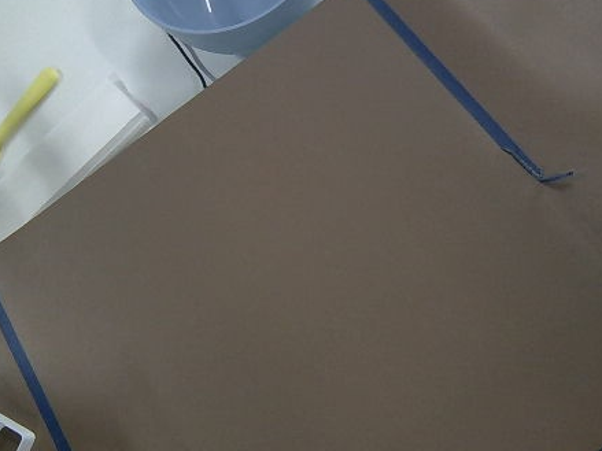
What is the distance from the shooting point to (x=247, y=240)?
19.34 inches

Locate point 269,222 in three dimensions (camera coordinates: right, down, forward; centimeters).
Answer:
(-2.4, -0.2, 49.1)

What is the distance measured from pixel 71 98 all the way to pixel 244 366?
1.302 feet

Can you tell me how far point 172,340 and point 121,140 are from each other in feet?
0.893

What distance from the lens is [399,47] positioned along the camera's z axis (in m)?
0.507

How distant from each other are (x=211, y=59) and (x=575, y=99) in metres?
0.371

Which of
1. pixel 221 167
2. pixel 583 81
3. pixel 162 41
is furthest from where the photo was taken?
pixel 162 41

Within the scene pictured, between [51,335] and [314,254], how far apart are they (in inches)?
8.77

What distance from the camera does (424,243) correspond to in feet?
1.491

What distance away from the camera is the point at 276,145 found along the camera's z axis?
509 mm

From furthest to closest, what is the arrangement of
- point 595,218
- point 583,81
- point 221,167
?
point 221,167, point 583,81, point 595,218

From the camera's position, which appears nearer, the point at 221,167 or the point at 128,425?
the point at 128,425

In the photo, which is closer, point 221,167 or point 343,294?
point 343,294

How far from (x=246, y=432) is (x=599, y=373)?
24.2cm

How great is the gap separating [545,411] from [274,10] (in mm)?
377

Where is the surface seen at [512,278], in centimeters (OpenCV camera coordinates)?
(14.5, 3.7, 43.1)

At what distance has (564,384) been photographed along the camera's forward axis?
402 mm

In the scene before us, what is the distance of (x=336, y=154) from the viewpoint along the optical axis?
49.3 centimetres

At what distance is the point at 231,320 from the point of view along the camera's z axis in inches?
18.74

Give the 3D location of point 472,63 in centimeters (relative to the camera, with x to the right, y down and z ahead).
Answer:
(13.0, -12.2, 48.6)

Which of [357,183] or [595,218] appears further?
[357,183]

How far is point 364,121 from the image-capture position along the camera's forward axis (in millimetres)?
496

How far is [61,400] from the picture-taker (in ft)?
1.617
